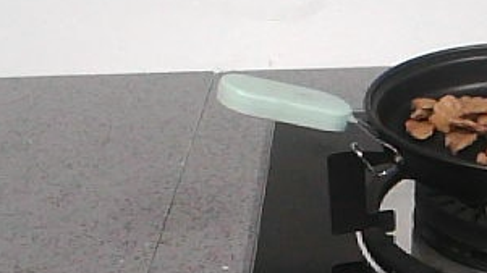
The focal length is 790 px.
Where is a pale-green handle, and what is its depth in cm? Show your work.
Position in the image: (261, 97)
Edge pixels: (217, 89), (352, 117)
Apparent span = √((352 − 217)² + (117 − 89)²) = 138 px
Actual span ≈ 6.4 cm
Distance = focal length × actual span ÷ apparent span = 790 × 6.4 ÷ 138 = 36.6 cm
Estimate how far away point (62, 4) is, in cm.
67.3
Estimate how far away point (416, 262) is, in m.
0.41
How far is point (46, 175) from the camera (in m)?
0.55
